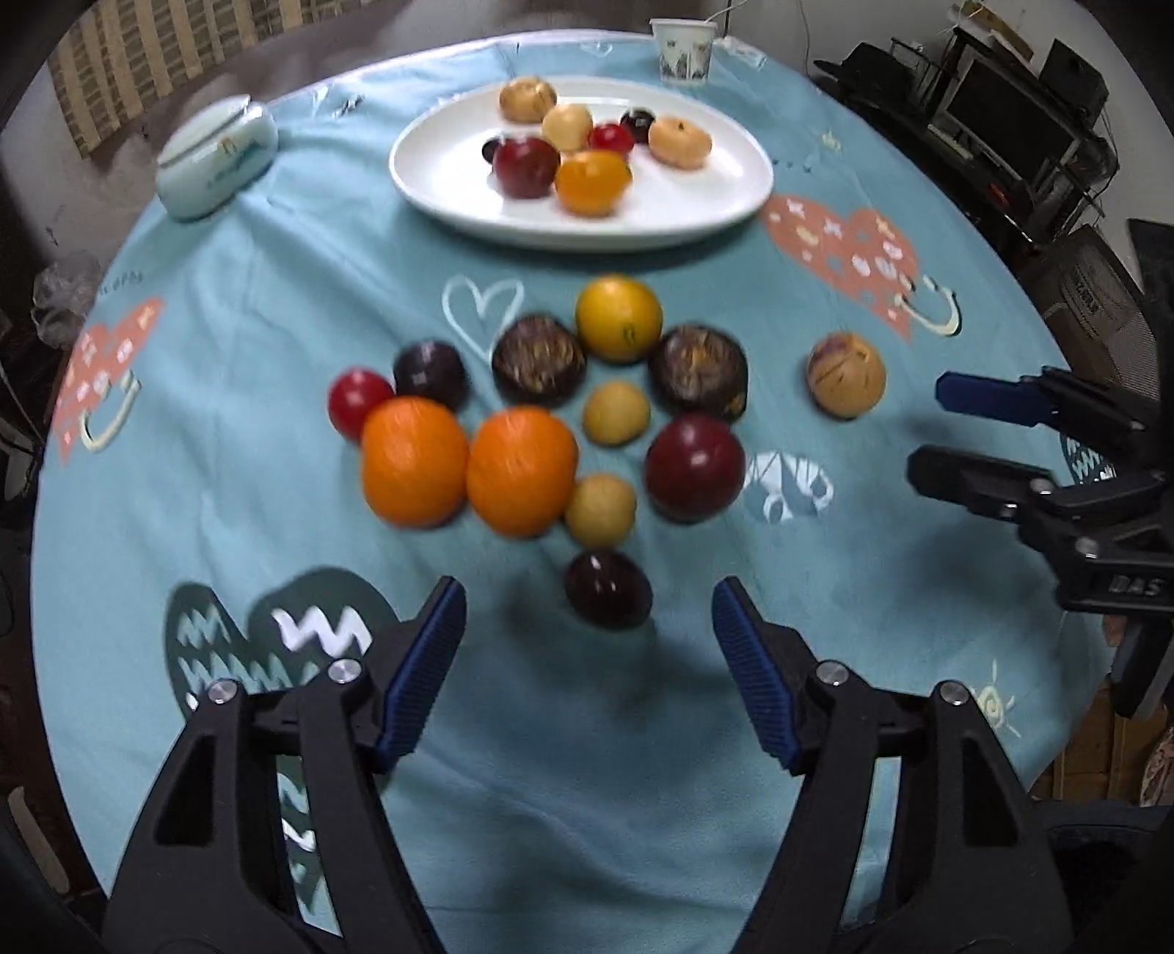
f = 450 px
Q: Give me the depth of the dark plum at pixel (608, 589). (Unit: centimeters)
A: 13.8 centimeters.
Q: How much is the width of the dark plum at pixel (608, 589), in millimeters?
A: 28 millimeters.
